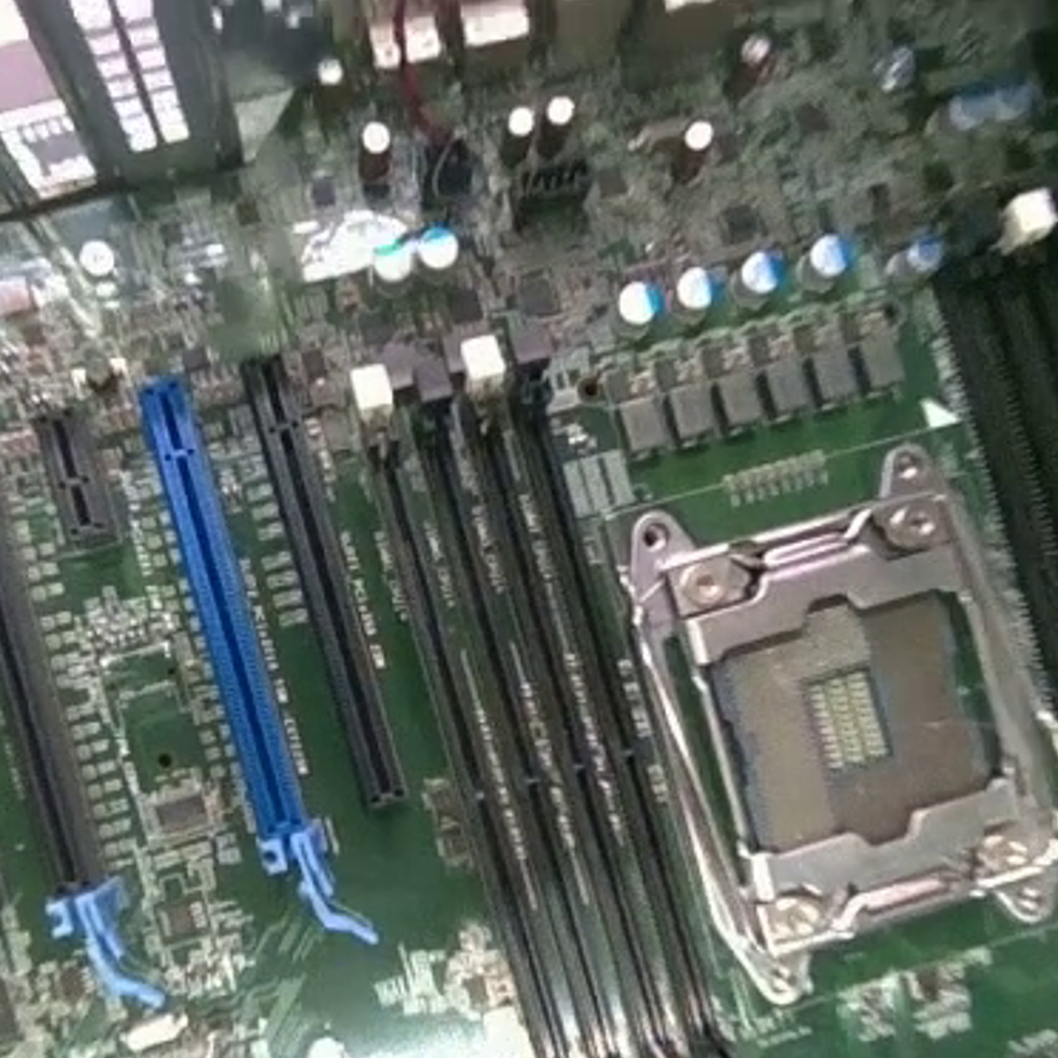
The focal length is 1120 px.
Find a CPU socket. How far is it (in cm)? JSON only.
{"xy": [871, 769], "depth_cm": 22.9}
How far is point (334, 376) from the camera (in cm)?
22.5
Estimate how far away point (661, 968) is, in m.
0.226
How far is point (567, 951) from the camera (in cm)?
22.5
